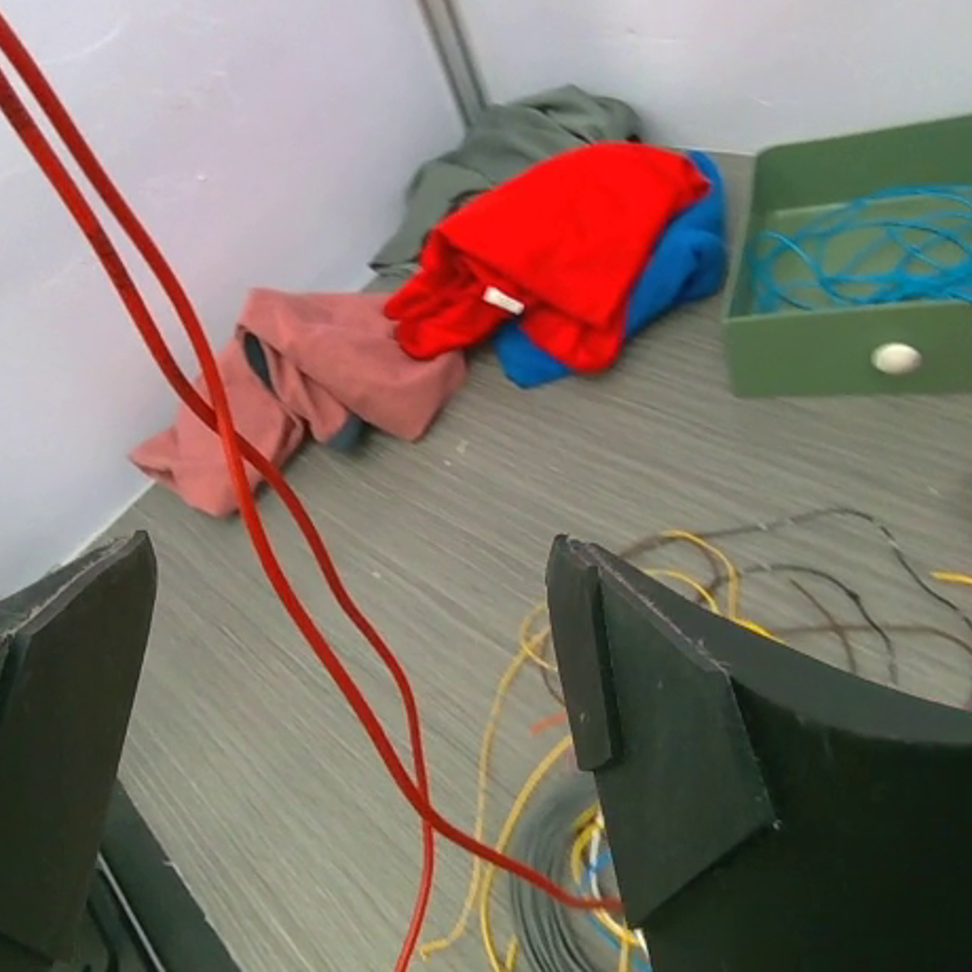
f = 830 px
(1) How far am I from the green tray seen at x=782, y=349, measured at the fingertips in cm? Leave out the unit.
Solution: 43.9
